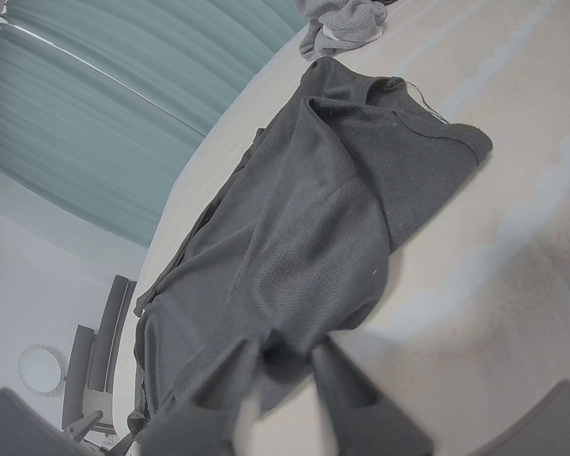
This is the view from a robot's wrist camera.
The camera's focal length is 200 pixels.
Find the depth of the point at (164, 200). I need it in cm. 178.8 centimeters
distance camera the point at (428, 304)
I need it in cm. 7.0 centimeters
What's the z-distance of the point at (98, 273) from the camera, in cm? 167.7 centimeters
Given the point at (441, 218) and the point at (212, 244), return the one closer to the camera. The point at (441, 218)
